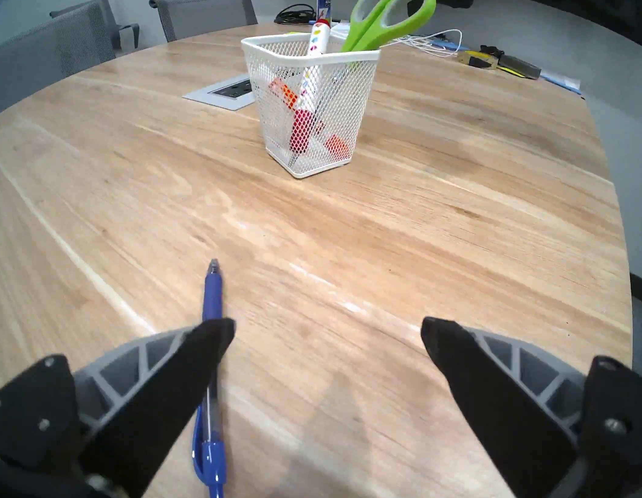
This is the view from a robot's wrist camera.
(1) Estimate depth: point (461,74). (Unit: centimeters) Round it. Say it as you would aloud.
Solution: sixty-two centimetres
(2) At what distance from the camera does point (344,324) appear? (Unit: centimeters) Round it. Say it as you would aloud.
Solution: eighteen centimetres
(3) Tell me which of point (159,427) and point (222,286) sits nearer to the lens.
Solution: point (159,427)
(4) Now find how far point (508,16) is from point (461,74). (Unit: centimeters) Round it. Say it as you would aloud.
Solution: fifty-two centimetres
